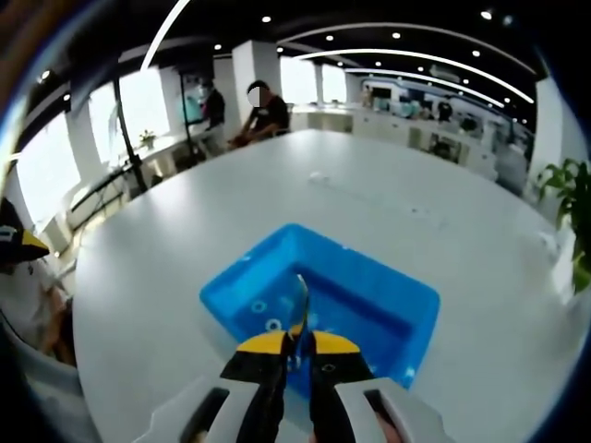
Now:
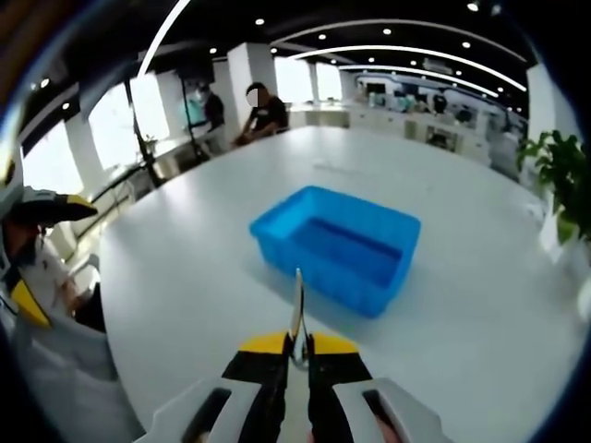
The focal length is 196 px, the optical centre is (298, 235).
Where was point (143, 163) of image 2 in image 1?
[128, 166]
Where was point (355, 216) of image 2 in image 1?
[351, 272]
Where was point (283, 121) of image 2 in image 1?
[284, 122]
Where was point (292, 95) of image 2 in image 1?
[295, 95]
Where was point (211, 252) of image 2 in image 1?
[174, 297]
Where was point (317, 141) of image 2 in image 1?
[317, 148]
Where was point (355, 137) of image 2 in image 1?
[358, 146]
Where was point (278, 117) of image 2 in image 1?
[279, 118]
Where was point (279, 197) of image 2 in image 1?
[260, 225]
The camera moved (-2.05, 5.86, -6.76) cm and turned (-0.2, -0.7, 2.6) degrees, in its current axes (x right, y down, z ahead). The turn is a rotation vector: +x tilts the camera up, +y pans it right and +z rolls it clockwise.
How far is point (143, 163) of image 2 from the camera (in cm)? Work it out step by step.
Match in image 1: (128, 166)
Lens distortion: too large to triangulate
Estimated depth ≈ 57.7 cm
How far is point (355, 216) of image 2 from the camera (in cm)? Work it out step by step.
Match in image 1: (351, 272)
Lens distortion: small
With the camera's turn undone = (351, 272) rotated by (0.2, 0.7, -2.6) degrees = (355, 269)
Shift in y = 269 − 216 = 53 px
Pixels from centre = 269 − 235 = 34 px
Depth = (focal length × move down − pixels from centre × move ahead) / shift = (196 × 5.86 − 34 × (-6.76)) / 53 = (1148.56 − (-229.84)) / 53 = 1378.4 / 53 = 26.0 cm
